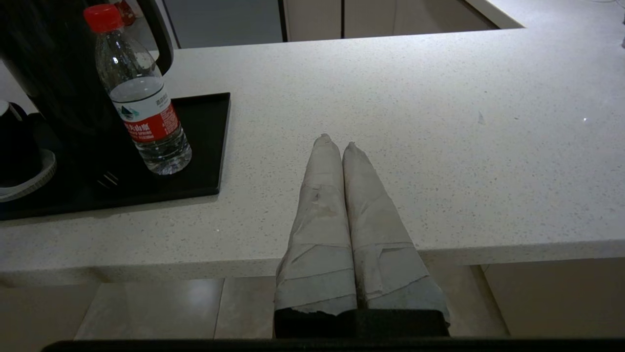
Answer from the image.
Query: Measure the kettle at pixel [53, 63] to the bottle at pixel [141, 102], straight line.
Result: approximately 10.8 cm
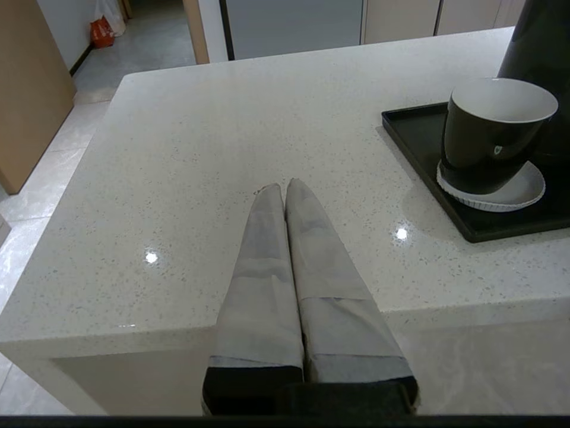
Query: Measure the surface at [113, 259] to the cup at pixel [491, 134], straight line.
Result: approximately 39.2 cm
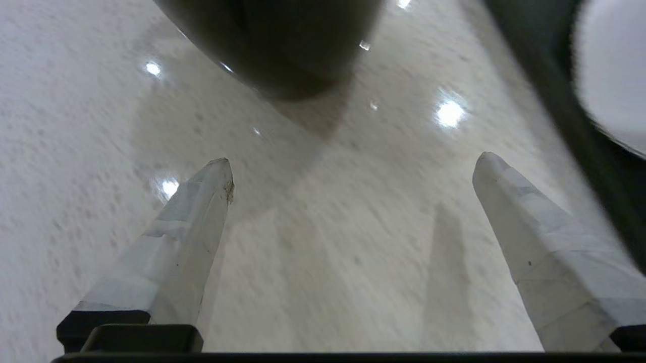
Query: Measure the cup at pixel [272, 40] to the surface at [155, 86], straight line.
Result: approximately 10.4 cm
